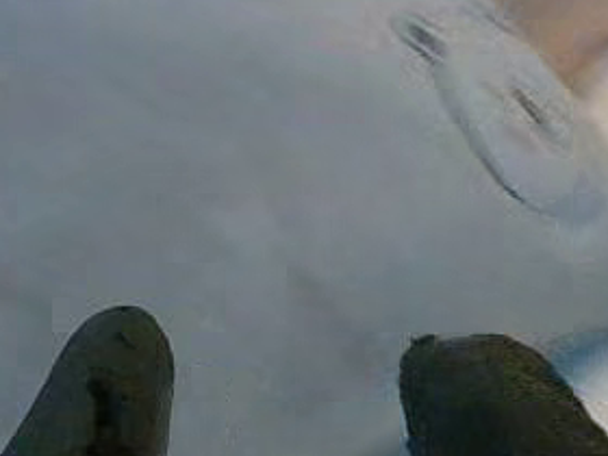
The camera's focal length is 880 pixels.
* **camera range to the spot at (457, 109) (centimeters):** 30
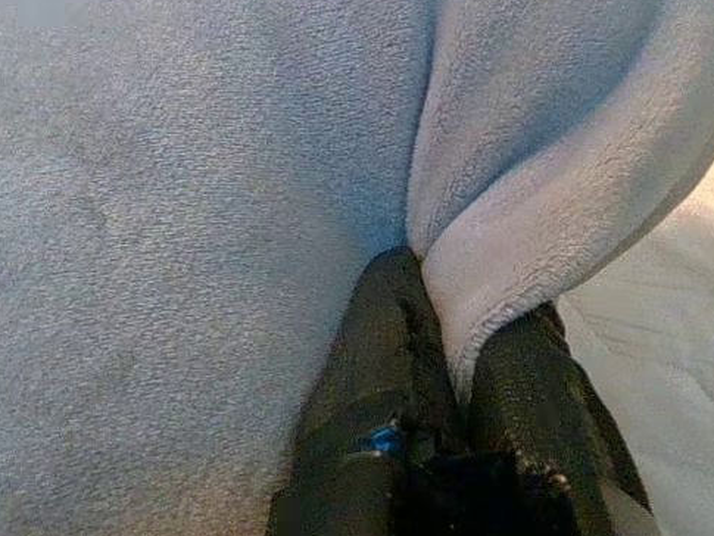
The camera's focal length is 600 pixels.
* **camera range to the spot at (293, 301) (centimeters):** 9
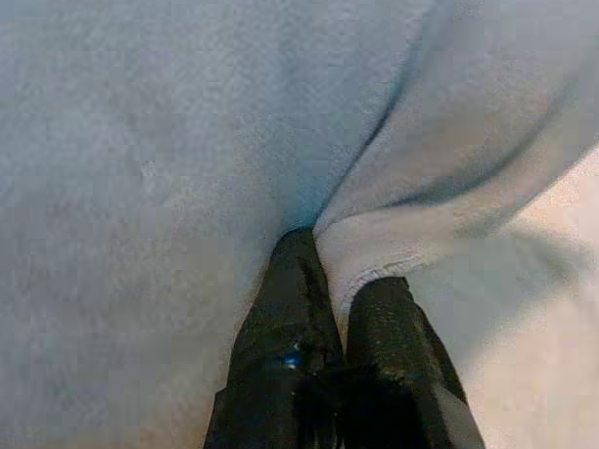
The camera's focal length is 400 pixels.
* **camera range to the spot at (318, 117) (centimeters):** 8
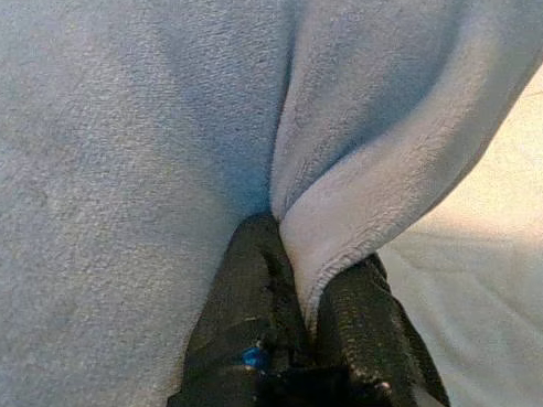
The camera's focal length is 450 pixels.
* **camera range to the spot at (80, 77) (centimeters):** 8
